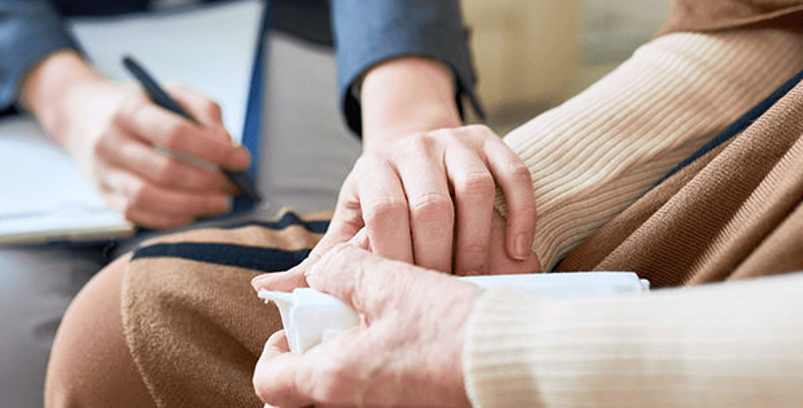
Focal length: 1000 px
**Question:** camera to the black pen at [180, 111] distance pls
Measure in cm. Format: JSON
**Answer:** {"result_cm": 63.9}

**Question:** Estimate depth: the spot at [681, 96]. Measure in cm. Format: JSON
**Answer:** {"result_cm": 48.8}

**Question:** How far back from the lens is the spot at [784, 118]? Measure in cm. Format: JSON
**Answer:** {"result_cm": 42.5}

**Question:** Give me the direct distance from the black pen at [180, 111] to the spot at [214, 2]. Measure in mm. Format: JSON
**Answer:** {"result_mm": 232}

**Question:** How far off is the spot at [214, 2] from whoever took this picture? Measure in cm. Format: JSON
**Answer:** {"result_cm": 84.3}

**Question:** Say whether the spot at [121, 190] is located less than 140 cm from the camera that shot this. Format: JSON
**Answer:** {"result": true}

